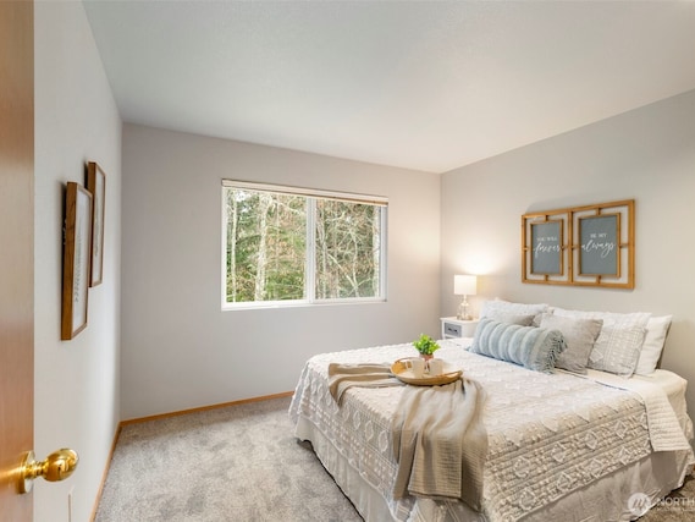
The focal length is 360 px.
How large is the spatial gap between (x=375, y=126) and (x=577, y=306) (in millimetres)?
2320

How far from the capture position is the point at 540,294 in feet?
11.2

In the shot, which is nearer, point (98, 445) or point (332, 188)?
point (98, 445)

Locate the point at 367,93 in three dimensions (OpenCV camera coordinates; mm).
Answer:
(136, -1158, 2513)

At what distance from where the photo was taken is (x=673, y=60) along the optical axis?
2110 millimetres

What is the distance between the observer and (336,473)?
2.23 meters

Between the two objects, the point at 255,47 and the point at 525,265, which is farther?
the point at 525,265

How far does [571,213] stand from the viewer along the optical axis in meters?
3.14

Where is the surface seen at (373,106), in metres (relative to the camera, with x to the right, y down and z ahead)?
(0.19, -1.16, 2.73)

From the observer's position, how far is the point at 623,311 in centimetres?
282

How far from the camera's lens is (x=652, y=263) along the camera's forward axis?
105 inches

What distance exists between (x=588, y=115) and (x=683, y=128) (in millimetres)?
605

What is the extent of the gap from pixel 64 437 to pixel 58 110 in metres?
1.21

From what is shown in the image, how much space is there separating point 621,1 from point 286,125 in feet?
7.46

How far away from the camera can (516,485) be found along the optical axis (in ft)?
5.15

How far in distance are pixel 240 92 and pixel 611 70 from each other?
2.37m

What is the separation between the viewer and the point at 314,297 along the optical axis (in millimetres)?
3949

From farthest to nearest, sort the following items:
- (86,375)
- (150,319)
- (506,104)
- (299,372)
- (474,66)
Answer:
(299,372) > (150,319) > (506,104) > (474,66) > (86,375)

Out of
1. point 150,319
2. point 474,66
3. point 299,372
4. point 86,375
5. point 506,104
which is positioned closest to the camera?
point 86,375

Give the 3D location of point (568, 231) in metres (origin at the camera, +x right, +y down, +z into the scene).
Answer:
(1.93, -0.26, 3.16)

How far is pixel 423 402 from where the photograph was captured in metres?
1.93

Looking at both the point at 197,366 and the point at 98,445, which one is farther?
the point at 197,366

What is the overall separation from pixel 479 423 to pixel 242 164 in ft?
9.80
